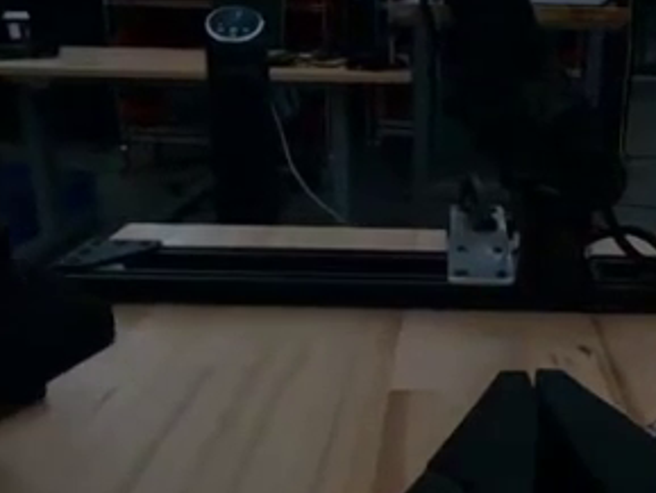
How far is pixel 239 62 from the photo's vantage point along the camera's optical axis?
5.164 ft

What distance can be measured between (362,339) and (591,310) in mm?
171

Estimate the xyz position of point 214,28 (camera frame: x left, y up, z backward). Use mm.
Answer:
(221, 440, -1573)

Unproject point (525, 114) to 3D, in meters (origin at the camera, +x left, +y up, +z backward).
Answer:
(-0.129, 0.087, -0.472)

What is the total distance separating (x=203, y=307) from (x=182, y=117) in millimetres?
3325

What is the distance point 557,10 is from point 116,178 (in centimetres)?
237.7

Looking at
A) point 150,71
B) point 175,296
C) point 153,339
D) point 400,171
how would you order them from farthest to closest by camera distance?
point 400,171, point 150,71, point 175,296, point 153,339

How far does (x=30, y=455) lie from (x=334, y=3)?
285.6 centimetres

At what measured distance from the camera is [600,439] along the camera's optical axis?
0.245ft

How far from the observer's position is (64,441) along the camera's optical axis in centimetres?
40.5

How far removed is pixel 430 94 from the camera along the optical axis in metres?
2.57

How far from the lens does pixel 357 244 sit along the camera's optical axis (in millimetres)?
646

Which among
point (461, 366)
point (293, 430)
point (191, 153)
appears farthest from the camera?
point (191, 153)

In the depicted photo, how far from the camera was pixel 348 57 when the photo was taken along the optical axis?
8.826 feet

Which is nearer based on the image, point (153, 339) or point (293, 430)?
point (293, 430)

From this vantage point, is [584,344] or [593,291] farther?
[593,291]

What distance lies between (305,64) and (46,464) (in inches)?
93.80

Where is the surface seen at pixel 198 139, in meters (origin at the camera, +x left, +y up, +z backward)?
(0.587, 0.498, -3.653)

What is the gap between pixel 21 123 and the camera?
322.5 cm

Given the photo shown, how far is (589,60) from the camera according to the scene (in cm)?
247.3

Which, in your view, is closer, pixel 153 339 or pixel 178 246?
pixel 153 339

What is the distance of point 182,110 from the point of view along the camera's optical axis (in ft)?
12.32

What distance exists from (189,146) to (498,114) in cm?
343.8
